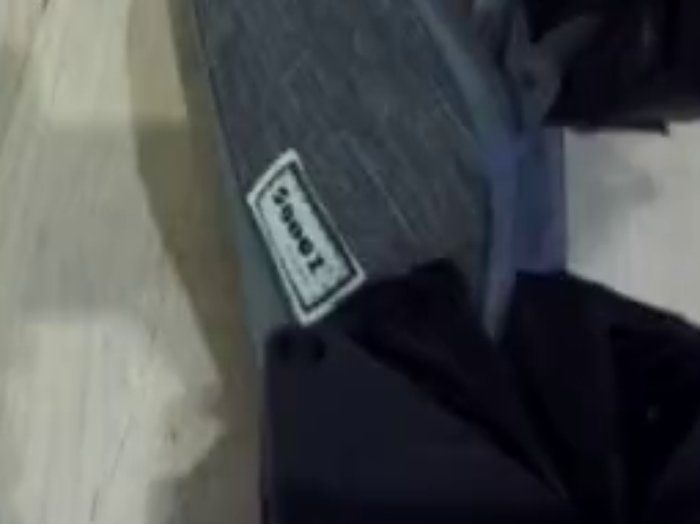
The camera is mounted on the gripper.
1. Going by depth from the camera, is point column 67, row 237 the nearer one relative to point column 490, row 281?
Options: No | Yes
No
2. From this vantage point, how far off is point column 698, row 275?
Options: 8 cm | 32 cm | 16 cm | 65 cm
32 cm
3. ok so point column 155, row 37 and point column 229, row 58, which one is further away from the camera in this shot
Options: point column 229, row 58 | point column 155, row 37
point column 155, row 37
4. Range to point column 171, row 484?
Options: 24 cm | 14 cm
24 cm
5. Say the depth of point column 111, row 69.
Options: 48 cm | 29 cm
29 cm
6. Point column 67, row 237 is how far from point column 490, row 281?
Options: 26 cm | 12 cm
12 cm
